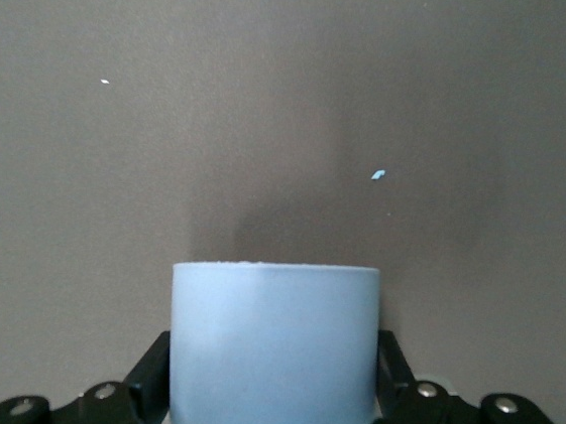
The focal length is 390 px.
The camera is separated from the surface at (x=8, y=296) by 0.196 m.
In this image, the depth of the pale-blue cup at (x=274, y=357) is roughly 0.118 m.
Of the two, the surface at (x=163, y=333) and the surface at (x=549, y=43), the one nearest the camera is the surface at (x=163, y=333).
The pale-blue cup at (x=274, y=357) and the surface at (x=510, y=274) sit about 0.138 m from each other.
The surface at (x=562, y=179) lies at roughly 0.196 m from the camera.
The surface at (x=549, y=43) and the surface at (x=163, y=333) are 0.240 m apart.
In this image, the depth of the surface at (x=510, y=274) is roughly 0.191 m.
